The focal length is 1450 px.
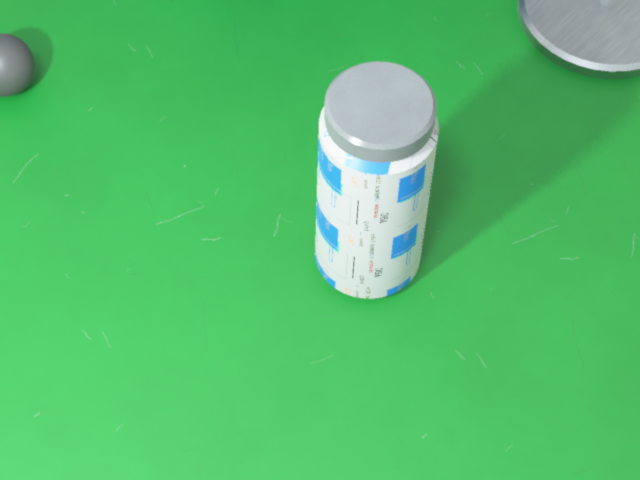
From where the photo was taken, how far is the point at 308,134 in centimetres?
91.5

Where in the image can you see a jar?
(374, 177)

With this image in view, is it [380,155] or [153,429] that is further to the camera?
[153,429]

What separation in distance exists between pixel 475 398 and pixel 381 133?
0.579ft

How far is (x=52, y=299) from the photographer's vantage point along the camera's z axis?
0.846 meters

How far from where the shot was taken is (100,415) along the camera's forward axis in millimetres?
806

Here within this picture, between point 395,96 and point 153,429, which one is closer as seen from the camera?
point 395,96

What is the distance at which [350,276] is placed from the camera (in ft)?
2.713

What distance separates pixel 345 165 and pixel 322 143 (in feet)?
0.063

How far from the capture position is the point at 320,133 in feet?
2.469

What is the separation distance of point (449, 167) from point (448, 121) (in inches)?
1.42

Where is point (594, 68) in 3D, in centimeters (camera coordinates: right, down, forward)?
(17.6, -11.0, 93.3)

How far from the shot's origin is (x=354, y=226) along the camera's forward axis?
30.84 inches

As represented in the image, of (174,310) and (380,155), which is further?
(174,310)

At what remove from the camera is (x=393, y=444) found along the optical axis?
0.800 metres

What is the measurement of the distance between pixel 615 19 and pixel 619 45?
2.2cm

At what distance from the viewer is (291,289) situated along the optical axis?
0.853m

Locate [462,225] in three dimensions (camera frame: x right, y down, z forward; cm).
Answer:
(8.6, -0.9, 87.9)
